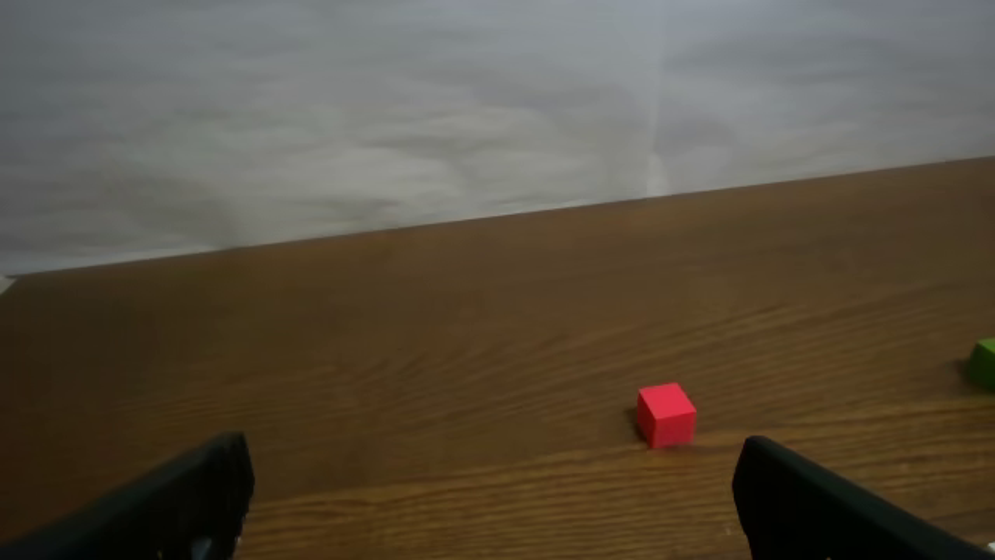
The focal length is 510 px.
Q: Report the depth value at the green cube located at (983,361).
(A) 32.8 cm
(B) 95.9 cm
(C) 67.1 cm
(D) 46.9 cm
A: (A)
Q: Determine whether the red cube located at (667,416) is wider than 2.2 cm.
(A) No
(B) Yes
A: (B)
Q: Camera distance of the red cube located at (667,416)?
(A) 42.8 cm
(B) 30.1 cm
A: (B)
